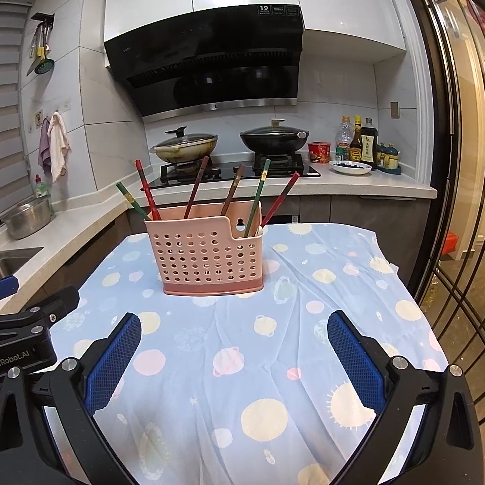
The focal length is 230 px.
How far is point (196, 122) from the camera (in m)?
1.181
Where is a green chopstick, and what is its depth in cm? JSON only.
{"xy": [267, 164], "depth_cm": 36.3}
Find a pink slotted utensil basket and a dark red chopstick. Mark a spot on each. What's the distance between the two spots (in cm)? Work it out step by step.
Pink slotted utensil basket: at (203, 256), depth ≈ 36.3 cm
Dark red chopstick: at (296, 175), depth ≈ 29.7 cm
Gap in the image plane ≈ 17.4 cm
Depth gap = 36.3 − 29.7 = 6.6 cm
Total distance = √(gap in the image plane² + depth gap²) = √(17.4² + 6.6²) = 18.6 cm
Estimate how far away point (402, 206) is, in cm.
75.1
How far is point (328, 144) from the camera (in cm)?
106.2
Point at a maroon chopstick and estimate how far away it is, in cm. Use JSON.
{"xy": [205, 160], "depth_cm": 34.9}
